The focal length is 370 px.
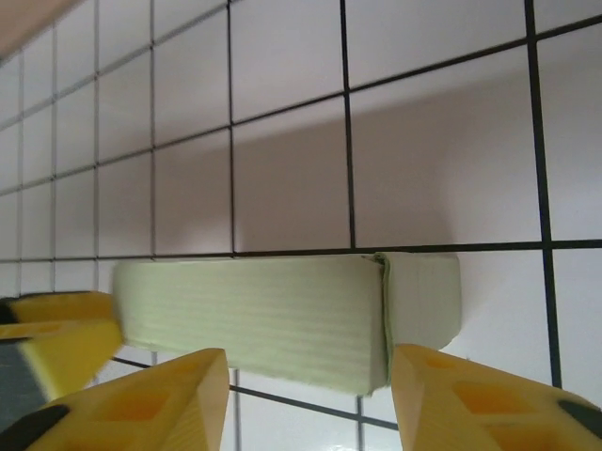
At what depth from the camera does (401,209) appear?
0.21m

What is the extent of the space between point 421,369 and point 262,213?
20.4 centimetres

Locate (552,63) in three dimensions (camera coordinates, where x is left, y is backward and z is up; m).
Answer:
(-0.119, -0.174, 0.079)

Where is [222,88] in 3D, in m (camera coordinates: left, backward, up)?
(0.062, -0.296, 0.112)

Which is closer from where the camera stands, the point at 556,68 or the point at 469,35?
the point at 556,68

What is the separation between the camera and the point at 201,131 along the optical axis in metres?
0.31

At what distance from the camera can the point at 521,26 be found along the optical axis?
0.18 meters

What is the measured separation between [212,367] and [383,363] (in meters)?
0.06

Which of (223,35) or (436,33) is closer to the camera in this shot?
(436,33)

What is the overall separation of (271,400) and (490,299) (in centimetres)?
16.1

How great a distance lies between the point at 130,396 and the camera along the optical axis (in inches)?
2.75

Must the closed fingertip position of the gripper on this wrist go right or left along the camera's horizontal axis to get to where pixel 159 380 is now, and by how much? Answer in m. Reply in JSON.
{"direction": "left", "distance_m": 0.030}

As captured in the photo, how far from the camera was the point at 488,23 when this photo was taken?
0.19 m

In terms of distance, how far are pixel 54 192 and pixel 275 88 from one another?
1.137ft

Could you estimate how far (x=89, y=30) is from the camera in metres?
0.42

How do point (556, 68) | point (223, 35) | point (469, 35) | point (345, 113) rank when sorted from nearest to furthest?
1. point (556, 68)
2. point (469, 35)
3. point (345, 113)
4. point (223, 35)

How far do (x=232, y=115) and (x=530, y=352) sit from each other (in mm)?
246

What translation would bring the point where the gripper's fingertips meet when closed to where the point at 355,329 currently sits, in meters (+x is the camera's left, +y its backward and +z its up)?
(-0.014, -0.019, 0.004)

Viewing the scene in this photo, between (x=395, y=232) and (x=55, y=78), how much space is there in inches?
18.90

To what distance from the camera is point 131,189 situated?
0.36 meters

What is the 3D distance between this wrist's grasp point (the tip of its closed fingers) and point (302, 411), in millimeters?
174

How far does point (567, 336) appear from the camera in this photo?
0.17m

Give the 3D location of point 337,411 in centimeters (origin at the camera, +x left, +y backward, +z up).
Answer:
(-2.3, -23.0, -11.3)

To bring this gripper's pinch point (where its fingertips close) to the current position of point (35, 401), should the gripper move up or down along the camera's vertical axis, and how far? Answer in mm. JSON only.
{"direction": "down", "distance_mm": 38}

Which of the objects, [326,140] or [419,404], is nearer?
[419,404]

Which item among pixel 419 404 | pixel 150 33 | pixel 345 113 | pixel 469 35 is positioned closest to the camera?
pixel 419 404

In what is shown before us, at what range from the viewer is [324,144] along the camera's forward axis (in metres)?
0.24
